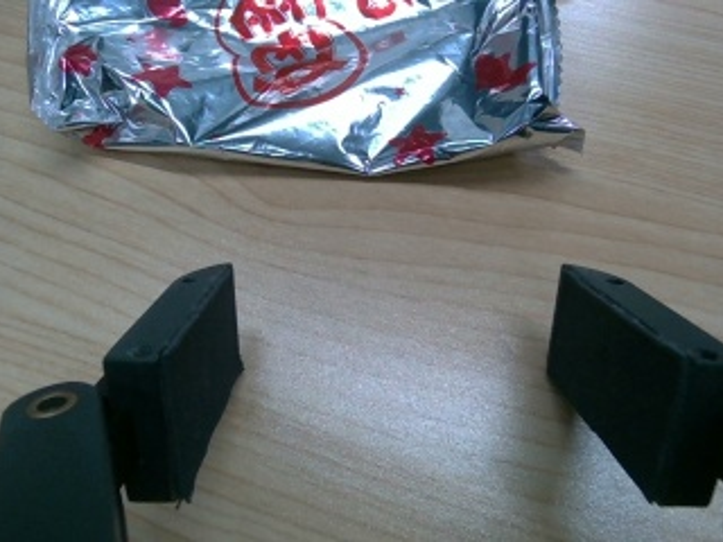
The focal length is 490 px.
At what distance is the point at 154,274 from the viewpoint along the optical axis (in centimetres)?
11.5

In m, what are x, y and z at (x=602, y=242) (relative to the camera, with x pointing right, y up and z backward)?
(0.059, 0.007, -0.122)

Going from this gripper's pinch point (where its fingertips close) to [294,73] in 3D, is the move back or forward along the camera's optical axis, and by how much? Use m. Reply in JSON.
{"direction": "forward", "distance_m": 0.029}

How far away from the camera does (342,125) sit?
5.28 inches

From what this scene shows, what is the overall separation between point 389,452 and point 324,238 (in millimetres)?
52

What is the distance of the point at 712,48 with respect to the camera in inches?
6.26

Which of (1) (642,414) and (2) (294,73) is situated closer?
(1) (642,414)

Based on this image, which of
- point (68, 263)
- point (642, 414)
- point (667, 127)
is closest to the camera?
point (642, 414)

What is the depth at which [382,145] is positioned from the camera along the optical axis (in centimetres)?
13.1

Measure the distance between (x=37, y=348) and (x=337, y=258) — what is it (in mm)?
69

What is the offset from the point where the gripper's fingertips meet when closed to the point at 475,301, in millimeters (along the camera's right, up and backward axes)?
(20, 1, -1)

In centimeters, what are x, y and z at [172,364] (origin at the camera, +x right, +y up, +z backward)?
(-2.5, -1.2, -6.3)

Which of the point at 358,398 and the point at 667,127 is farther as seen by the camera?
the point at 667,127

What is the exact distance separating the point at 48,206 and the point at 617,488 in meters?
0.145

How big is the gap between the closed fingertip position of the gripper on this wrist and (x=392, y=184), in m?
0.036

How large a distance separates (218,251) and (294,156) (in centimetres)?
3.3

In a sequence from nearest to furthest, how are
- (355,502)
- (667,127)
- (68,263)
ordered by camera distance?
(355,502)
(68,263)
(667,127)

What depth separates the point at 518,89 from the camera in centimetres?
12.3

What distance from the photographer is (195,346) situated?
0.071 m

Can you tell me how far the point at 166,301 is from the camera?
7.5cm

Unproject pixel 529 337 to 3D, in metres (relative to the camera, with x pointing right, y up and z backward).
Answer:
(0.037, -0.015, -0.109)

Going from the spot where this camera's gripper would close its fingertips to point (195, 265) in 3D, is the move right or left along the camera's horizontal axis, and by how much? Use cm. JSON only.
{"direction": "left", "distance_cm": 4.6}

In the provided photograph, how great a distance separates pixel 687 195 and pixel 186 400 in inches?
5.18

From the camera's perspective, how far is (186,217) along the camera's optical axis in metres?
0.123

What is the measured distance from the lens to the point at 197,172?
130 mm

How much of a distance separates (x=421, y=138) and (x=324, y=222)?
35 millimetres

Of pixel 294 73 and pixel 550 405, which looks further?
pixel 294 73
